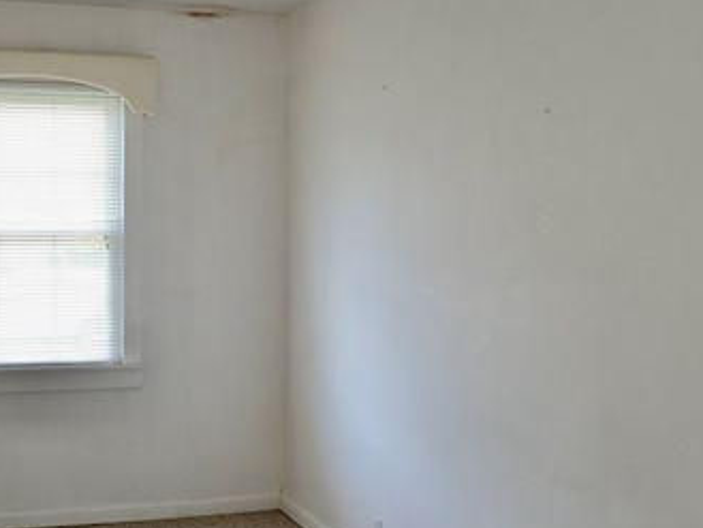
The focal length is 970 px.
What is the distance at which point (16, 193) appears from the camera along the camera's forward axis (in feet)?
14.9

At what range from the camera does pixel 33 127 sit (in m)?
4.55

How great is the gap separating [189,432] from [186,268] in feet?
2.79

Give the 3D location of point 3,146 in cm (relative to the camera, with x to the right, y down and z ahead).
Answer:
(-167, -57, 451)

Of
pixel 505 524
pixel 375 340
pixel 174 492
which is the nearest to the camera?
pixel 505 524

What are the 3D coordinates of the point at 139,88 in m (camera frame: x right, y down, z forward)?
(-1.04, -0.87, 4.71)

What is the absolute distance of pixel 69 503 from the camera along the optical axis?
4.72 m

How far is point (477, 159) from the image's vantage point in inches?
134

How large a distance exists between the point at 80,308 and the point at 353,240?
1.44 metres

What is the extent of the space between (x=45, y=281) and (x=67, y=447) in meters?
0.85

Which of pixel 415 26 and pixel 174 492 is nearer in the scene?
pixel 415 26

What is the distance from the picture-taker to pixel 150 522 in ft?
15.8

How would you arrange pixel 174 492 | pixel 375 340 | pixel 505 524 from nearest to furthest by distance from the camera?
1. pixel 505 524
2. pixel 375 340
3. pixel 174 492

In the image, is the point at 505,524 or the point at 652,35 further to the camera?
the point at 505,524

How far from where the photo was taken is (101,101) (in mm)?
4680

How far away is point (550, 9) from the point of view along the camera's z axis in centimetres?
302

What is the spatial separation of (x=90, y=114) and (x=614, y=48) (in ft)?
9.06

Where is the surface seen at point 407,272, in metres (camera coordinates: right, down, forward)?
(0.21, 0.03, 3.86)

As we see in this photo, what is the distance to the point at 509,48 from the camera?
322 cm

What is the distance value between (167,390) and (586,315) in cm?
262

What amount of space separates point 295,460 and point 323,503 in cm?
39

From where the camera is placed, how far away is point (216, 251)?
498 centimetres

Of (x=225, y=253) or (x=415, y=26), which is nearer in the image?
(x=415, y=26)
